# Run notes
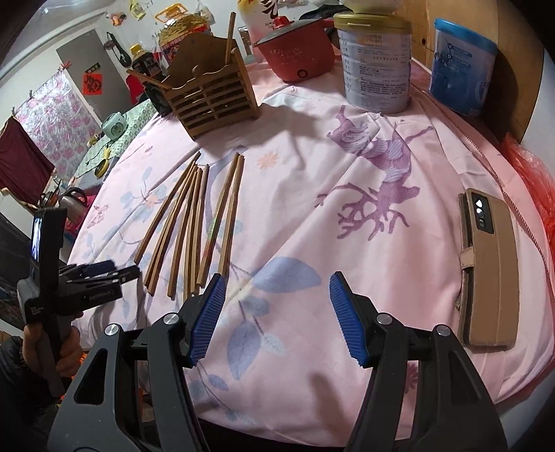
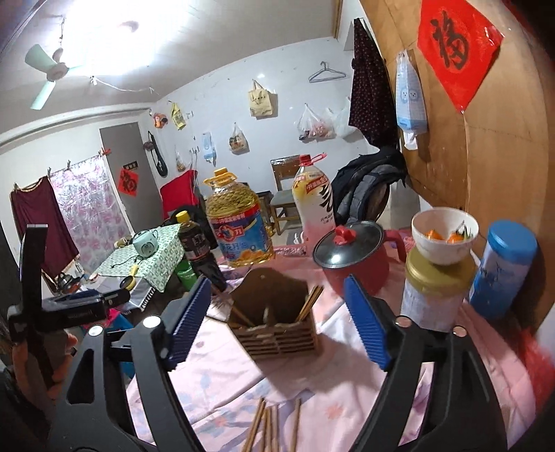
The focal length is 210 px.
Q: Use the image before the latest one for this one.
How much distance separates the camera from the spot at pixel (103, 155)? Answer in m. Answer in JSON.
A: {"value_m": 1.277}
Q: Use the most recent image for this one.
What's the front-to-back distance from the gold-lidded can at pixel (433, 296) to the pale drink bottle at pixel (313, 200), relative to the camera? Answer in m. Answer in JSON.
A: {"value_m": 0.293}
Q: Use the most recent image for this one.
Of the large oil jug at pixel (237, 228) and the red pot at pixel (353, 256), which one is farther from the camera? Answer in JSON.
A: {"value": "large oil jug"}
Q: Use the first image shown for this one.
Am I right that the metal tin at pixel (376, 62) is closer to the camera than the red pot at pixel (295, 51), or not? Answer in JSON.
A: {"value": true}
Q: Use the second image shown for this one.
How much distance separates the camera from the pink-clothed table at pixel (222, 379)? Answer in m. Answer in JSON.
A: {"value_m": 0.341}
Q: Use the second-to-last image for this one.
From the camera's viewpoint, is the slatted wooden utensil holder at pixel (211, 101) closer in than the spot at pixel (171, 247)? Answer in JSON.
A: {"value": false}
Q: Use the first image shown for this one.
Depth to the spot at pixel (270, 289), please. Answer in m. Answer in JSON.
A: {"value_m": 0.189}
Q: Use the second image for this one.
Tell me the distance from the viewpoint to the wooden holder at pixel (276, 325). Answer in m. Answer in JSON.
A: {"value_m": 0.321}
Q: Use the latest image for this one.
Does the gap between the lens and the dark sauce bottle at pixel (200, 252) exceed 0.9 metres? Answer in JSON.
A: {"value": false}
